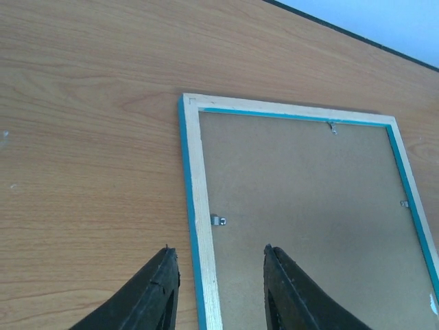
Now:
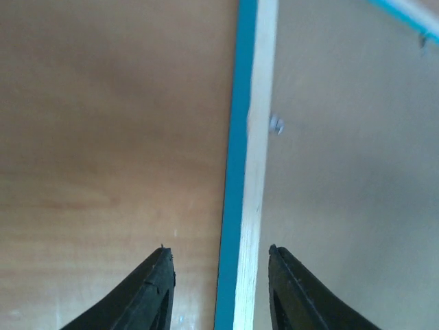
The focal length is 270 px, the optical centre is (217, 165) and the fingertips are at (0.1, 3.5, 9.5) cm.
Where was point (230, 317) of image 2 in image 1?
out of view
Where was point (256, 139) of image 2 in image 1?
[203, 235]
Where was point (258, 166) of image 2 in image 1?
[209, 252]
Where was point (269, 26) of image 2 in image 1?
[199, 163]
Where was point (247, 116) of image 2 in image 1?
[195, 221]
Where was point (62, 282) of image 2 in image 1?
out of view
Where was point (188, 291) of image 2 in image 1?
out of view
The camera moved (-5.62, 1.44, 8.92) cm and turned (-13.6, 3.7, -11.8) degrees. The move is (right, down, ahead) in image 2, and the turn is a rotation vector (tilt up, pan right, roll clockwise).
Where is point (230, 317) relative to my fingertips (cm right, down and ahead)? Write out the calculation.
Same point in image 1: out of view, so can't triangulate
Depth by eye ≈ 15.7 cm
Right of the camera = (x − centre x) × depth ÷ focal length = (230 − 217) × 15.7 ÷ 270 = 0.8 cm
Down from the camera = (y − centre y) × depth ÷ focal length = (317 − 165) × 15.7 ÷ 270 = 8.8 cm
From the fingertips = (right, down, depth) − fingertips = (0.8, 8.8, 15.7) − (0.1, 3.5, 9.5) = (0.7, 5.3, 6.2) cm
Between the fingers? no
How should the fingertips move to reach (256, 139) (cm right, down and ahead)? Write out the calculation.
Same point in image 1: (203, 235)
Lens distortion: small
Corrected for the turn = (203, 235) rotated by (13.6, -3.7, 11.8) degrees = (179, 164)
Shift in x = 179 − 256 = -77 px
Pixels from centre = 179 − 217 = -38 px
Depth = (focal length × move right − pixels from centre × move ahead) ÷ shift = (270 × (-5.62) − (-38) × 8.92) ÷ (-77) = (-1517.4 − (-338.96)) ÷ (-77) = -1178.44 ÷ (-77) = 15.3 cm
Right of the camera = (x − centre x) × depth ÷ focal length = (256 − 217) × 15.3 ÷ 270 = 2.2 cm
Down from the camera = (y − centre y) × depth ÷ focal length = (139 − 165) × 15.3 ÷ 270 = -1.5 cm
From the fingertips = (right, down, depth) − fingertips = (2.2, -1.5, 15.3) − (0.1, 3.5, 9.5) = (2.1, -5.0, 5.8) cm
Between the fingers? no
